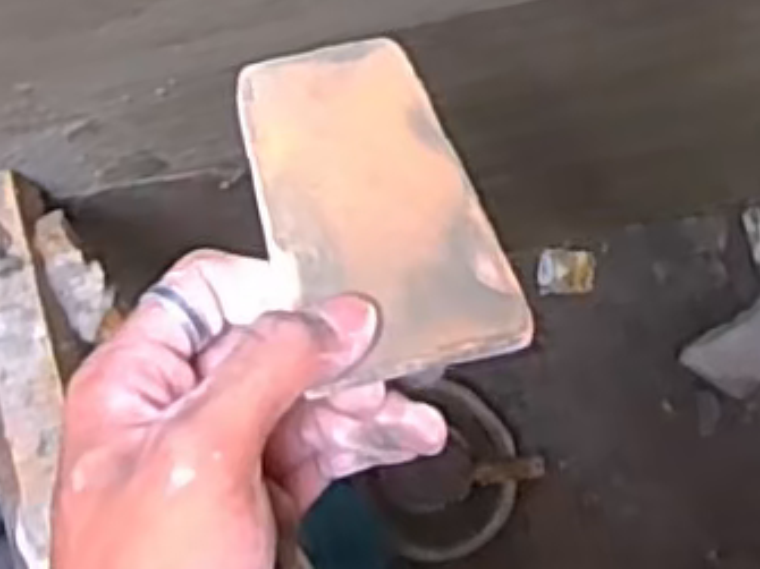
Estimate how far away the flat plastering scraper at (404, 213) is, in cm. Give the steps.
Edges: (303, 51), (438, 367)
Physical span ≈ 10.0 cm
Span in the image = √((438 - 303)² + (367 - 51)²) = 344 px
Focal length ≈ 1310 px
Distance = focal length × physical span / span in the image = 1310 × 10.0 / 344 = 38.1 cm
